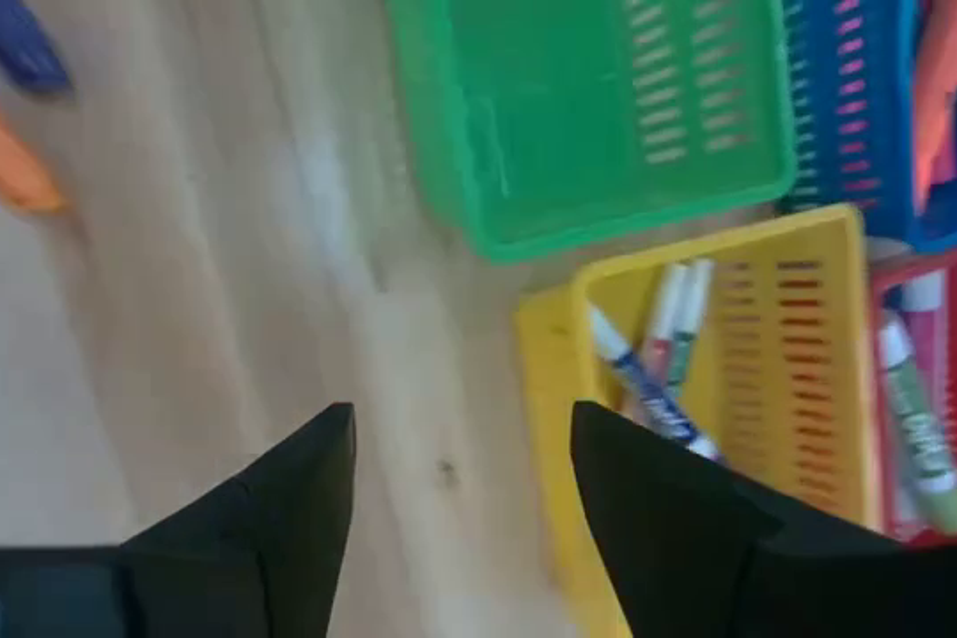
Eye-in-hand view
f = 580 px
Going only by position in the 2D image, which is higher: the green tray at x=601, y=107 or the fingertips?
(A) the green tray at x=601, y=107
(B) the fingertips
(A)
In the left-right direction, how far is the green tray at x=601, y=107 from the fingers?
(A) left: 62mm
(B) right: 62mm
(B)
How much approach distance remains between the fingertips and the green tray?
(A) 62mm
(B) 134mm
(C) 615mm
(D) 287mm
(B)
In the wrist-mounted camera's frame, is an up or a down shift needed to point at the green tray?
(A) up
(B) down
(A)
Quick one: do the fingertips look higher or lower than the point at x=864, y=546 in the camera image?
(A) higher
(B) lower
(A)
